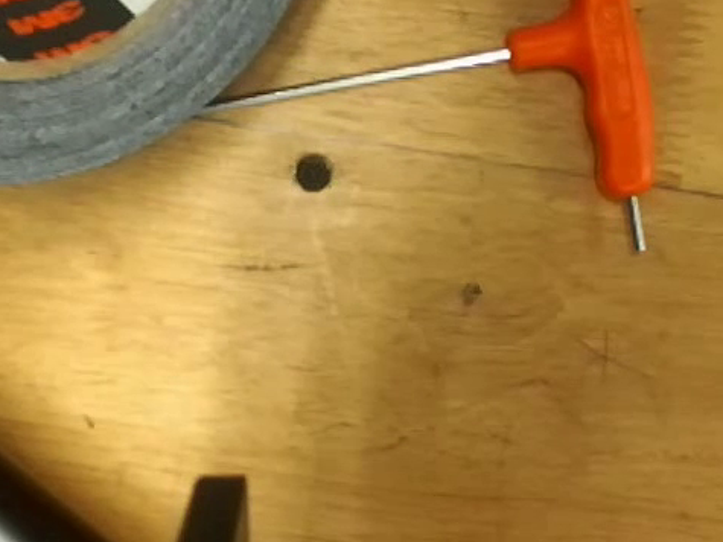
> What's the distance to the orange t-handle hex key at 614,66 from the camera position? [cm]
26.4 cm or so.
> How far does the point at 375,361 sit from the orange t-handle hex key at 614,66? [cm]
Roughly 9.0 cm.
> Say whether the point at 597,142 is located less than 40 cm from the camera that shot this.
yep
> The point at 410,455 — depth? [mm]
279 mm from the camera.
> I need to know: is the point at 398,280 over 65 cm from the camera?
nope
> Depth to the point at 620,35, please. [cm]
Somewhere near 26.4 cm.
